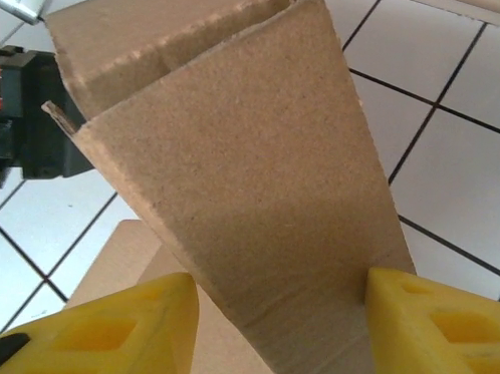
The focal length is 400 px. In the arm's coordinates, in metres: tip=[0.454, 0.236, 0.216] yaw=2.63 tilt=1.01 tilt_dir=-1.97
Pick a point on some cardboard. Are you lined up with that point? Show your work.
Cardboard: at (226, 128)
Where the gripper would land if it went straight down: (280, 291)
Error right in the picture ≈ 0.001 m
Error up in the picture ≈ 0.015 m
Picture right, in the arm's axes = (cos(yaw), sin(yaw)) = (cos(2.63), sin(2.63)) = (-0.872, 0.490)
Picture up, in the arm's axes = (-sin(yaw), cos(yaw)) = (-0.490, -0.872)
Move = error right × picture right + error up × picture up = 0.001 × (-0.872, 0.490) + 0.015 × (-0.490, -0.872) = (-0.008, -0.013) m
New position = tip + move = (0.454, 0.236) + (-0.008, -0.013) = (0.446, 0.223) m
Distance to move = √((-0.008)² + (-0.013)²) = 0.015 m
Lined up (within 0.02 m)? 0.015 < 0.02, so yes
